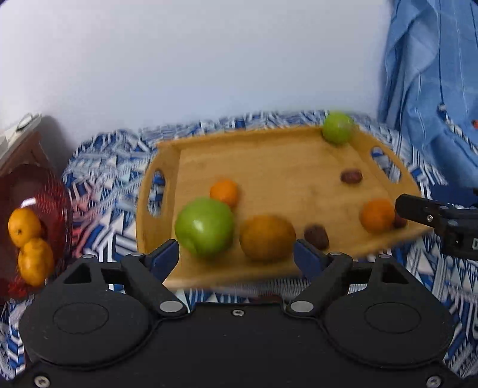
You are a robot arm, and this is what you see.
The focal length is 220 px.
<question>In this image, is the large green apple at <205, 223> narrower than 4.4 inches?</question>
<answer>yes</answer>
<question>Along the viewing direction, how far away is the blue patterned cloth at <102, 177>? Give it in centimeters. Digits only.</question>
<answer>35.1</answer>
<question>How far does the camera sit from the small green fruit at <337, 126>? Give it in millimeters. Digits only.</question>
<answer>324</answer>
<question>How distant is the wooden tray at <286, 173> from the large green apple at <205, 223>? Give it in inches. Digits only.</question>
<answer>6.3</answer>
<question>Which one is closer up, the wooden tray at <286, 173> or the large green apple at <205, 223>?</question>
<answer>large green apple</answer>
